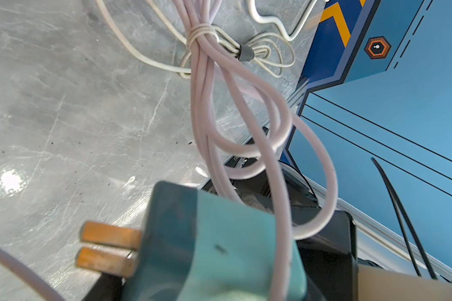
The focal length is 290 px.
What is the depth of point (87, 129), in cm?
20.4
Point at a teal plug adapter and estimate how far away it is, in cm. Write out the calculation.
Position in the image: (193, 218)
Edges: (137, 256), (266, 296)
Size in pixels = sqrt((266 - 137)^2 + (296 - 256)^2) = 135 px
Actual size ≈ 3.5 cm
Depth = focal length * actual size / size in pixels = 290 * 3.5 / 135 = 7.5 cm
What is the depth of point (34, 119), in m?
0.17
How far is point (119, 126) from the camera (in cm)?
23.0
